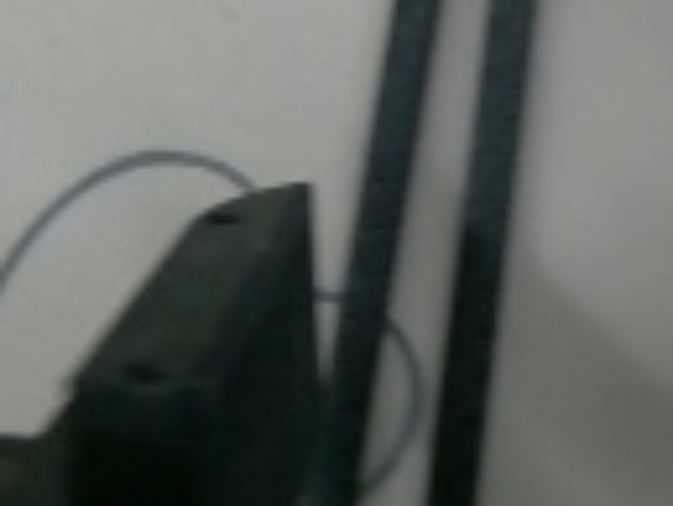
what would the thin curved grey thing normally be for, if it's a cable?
A cable normally carries power or signals between devices.
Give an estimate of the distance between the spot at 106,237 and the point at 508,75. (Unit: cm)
4.8 centimetres
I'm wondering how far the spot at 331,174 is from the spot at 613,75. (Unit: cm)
3.3 centimetres
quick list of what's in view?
dark angular block, two dark strips, thin grey looped cord, pale surface
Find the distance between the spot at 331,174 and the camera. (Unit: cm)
12.6 centimetres
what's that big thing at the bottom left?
a dark, angular block-like part, possibly a gripper finger
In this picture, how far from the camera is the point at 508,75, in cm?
12.1 centimetres
